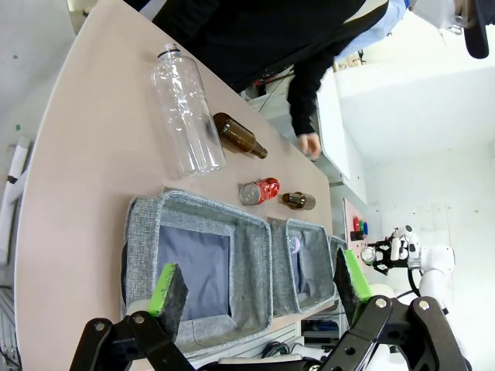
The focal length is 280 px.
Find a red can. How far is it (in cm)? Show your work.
Pixel: (255, 192)
Opposite edges: (257, 182), (263, 201)
Apparent span = √((263 − 257)² + (201 − 182)²) = 20 px
Real span ≈ 4.5 cm
Distance = focal length × real span ÷ apparent span = 280 × 4.5 ÷ 20 = 63.0 cm
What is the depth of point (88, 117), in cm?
33.5
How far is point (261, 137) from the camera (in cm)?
77.7
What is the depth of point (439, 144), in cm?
274.1
